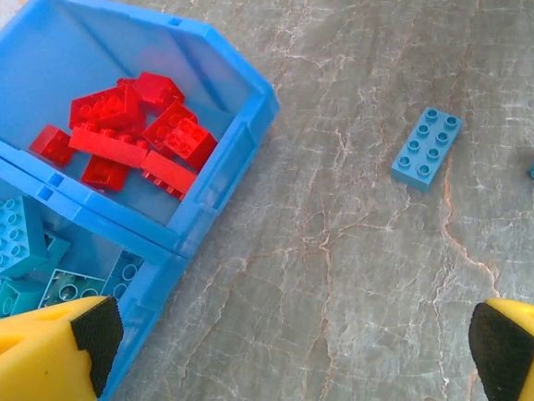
Edge to edge, the long blue brick spans 1.2 in.
The maximum extent of the long blue brick is roughly 2.6 in.
